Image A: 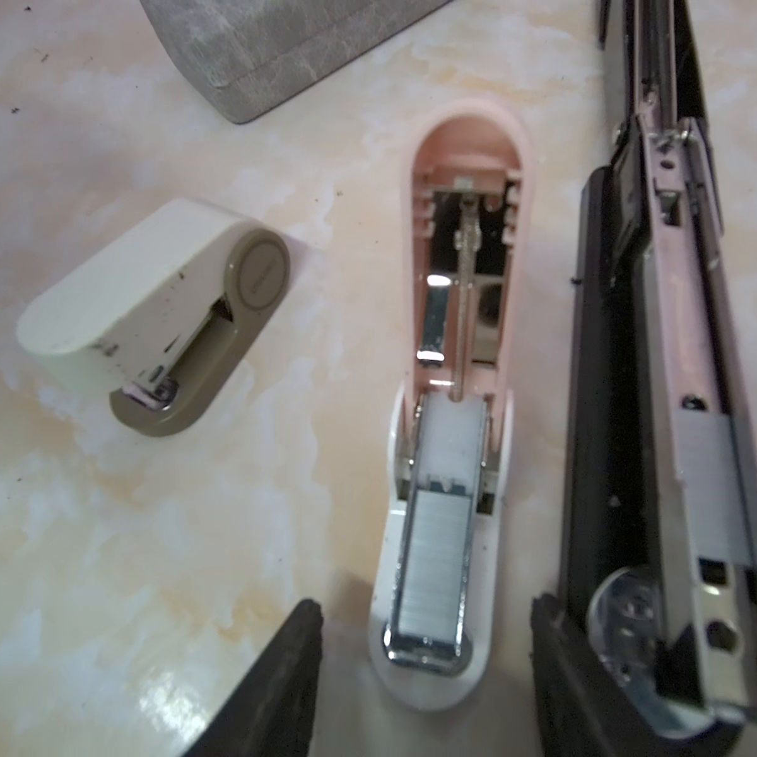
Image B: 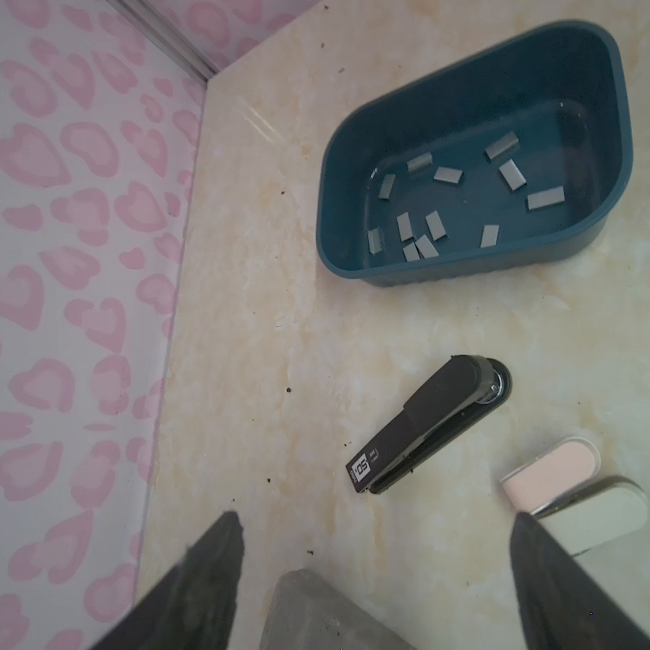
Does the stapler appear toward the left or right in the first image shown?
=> left
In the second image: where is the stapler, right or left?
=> right
